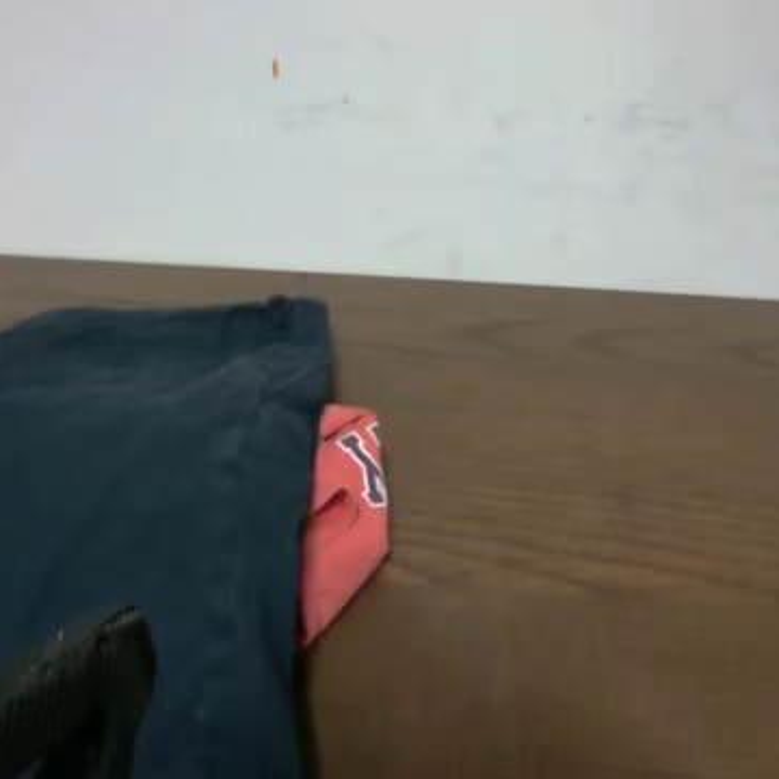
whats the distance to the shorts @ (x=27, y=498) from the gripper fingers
~10.9 inches
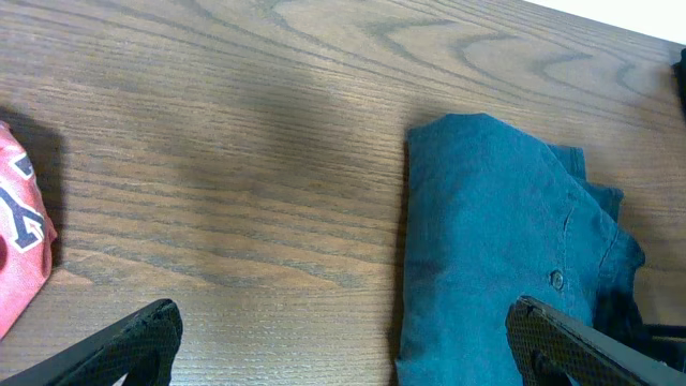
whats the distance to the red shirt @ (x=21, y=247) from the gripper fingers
~7.9 inches
